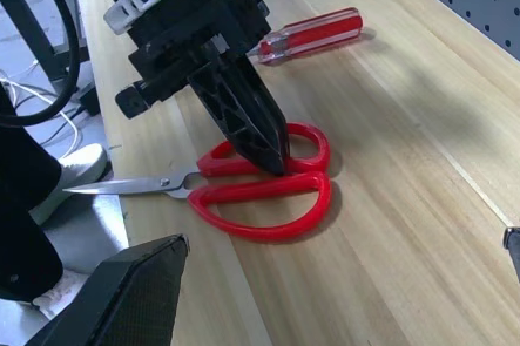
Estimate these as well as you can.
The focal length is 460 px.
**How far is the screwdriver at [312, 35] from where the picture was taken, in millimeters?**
About 349 millimeters from the camera.

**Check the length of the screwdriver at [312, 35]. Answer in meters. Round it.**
I'd guess 0.09 meters.

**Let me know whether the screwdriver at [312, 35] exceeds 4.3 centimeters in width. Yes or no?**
no

